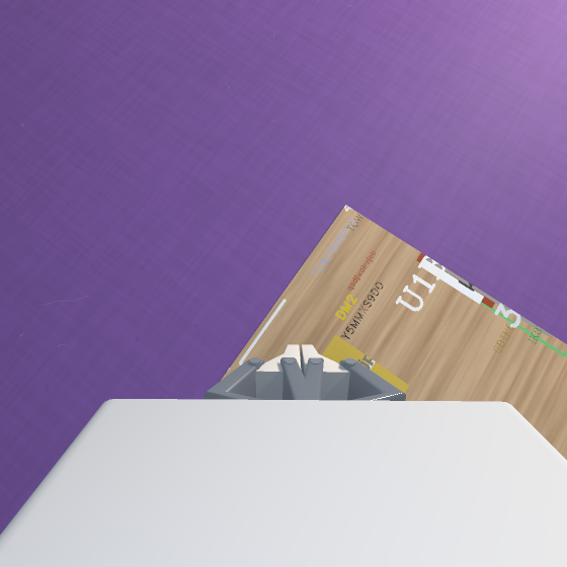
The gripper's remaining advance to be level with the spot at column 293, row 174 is 2.9 in.
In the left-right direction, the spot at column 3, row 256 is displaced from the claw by 6.9 in left.
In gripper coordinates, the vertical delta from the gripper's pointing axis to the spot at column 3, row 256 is 1.7 in up.
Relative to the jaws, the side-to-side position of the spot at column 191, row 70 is 2.8 in left.
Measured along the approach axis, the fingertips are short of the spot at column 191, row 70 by 4.5 in.
